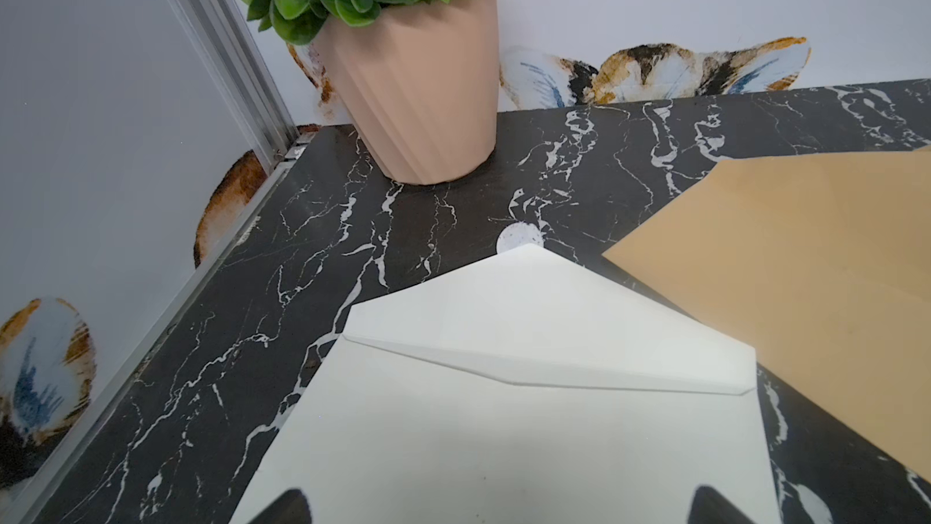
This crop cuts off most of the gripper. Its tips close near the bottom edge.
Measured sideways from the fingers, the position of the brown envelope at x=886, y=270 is 205 mm right.
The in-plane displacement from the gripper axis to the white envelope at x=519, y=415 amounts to 8 mm right and 44 mm down.
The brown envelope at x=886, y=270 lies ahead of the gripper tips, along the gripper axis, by 126 mm.
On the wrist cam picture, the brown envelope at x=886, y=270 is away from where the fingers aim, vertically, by 3 mm up.
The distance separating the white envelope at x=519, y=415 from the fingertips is 88 mm.
